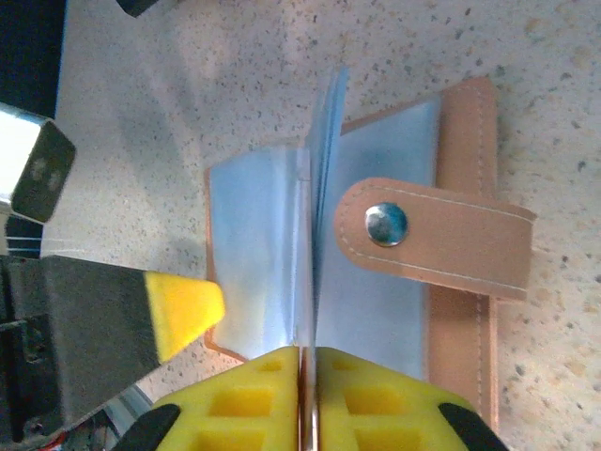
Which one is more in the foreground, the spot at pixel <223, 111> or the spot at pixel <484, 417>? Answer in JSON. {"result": "spot at pixel <484, 417>"}
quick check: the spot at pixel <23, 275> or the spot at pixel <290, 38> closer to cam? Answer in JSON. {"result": "spot at pixel <23, 275>"}
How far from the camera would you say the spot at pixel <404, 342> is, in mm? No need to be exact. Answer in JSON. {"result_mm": 120}
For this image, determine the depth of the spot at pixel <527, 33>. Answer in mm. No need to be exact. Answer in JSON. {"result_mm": 107}
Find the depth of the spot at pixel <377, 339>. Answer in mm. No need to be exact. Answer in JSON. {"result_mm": 127}
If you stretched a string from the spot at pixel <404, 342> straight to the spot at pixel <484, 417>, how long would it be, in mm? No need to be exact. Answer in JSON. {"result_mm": 30}
